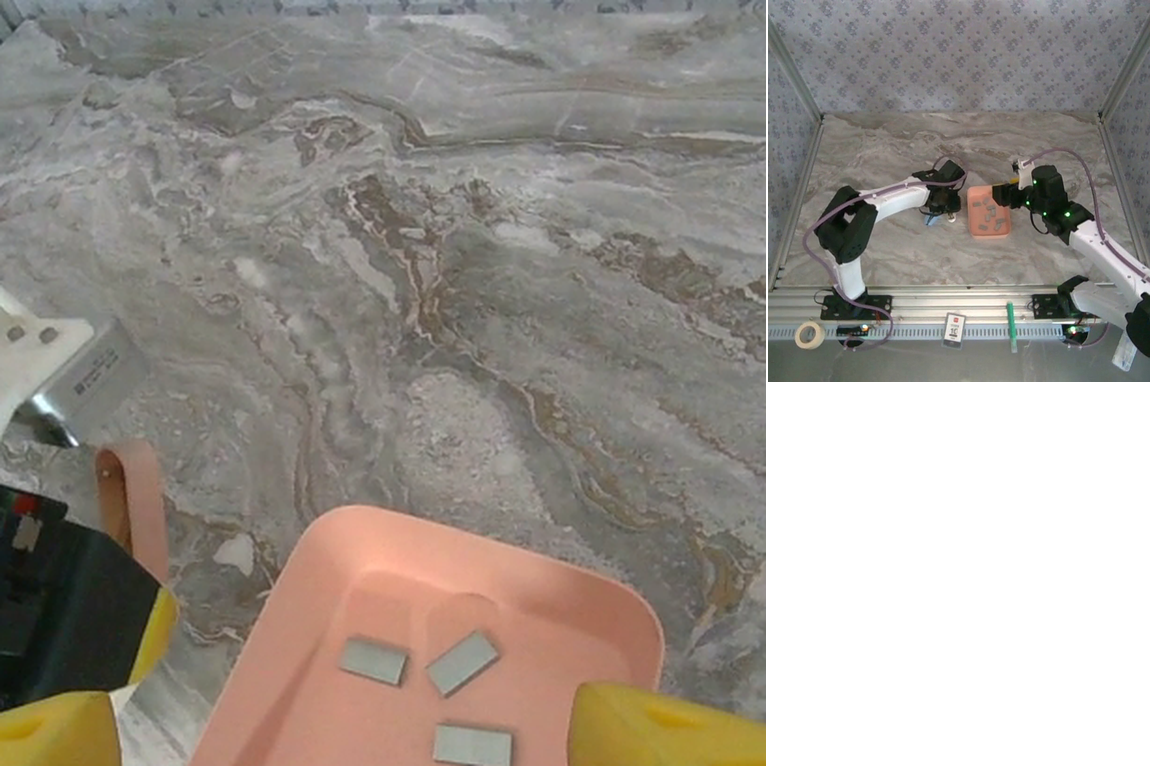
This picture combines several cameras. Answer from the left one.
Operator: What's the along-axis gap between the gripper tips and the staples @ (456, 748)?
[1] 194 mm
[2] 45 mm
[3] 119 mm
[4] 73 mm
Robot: [3] 119 mm
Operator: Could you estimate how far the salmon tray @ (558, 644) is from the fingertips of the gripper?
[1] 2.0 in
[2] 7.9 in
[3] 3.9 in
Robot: [2] 7.9 in
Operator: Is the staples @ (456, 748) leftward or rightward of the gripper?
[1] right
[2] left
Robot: [1] right
